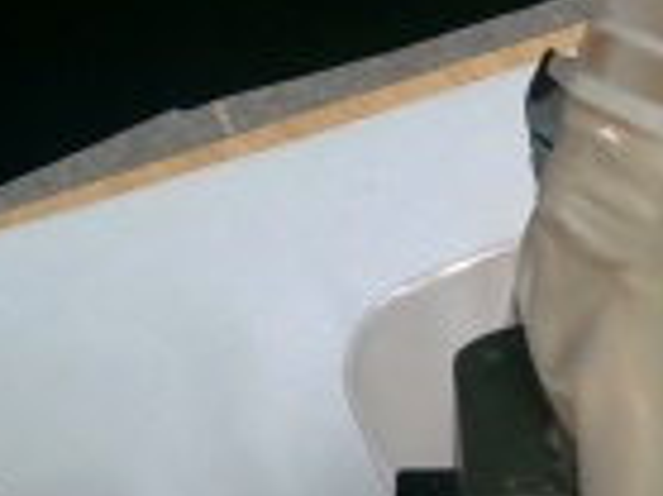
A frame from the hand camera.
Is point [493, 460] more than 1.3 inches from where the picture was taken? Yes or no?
Yes.
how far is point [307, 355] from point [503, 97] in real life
14.1 centimeters.
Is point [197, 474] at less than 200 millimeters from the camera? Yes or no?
No.
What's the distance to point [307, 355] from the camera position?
33.9 centimeters.
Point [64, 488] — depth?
32.2 centimeters.
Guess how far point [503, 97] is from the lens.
41.2 centimeters.
